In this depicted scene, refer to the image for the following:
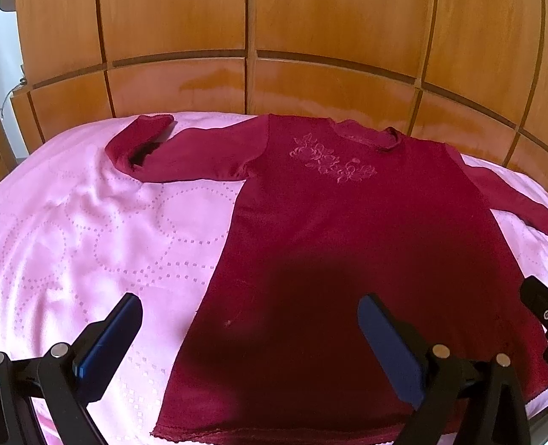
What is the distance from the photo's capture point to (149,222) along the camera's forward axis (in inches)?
11.14

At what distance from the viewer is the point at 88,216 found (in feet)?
0.903

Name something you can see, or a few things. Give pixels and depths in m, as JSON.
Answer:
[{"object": "wooden wardrobe", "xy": [249, 24], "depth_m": 0.416}, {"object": "pink bedspread", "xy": [80, 236], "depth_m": 0.251}]

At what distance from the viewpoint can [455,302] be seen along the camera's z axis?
8.40 inches

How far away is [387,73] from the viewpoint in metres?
0.458

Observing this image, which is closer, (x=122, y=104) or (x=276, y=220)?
(x=276, y=220)

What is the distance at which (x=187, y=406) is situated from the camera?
0.139m

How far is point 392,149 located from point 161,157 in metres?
0.391

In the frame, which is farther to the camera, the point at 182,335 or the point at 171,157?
the point at 171,157

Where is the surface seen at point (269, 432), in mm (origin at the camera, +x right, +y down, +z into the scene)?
(1, 138, 131)

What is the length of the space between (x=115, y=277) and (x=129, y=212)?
9.6 centimetres

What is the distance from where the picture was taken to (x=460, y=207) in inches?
12.62

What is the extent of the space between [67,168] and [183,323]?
36.9cm

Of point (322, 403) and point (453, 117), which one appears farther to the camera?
point (453, 117)

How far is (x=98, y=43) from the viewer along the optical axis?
0.418 metres

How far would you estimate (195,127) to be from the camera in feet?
1.481

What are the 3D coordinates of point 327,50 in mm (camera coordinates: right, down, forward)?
(119, -350, 444)

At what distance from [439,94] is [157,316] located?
0.671m
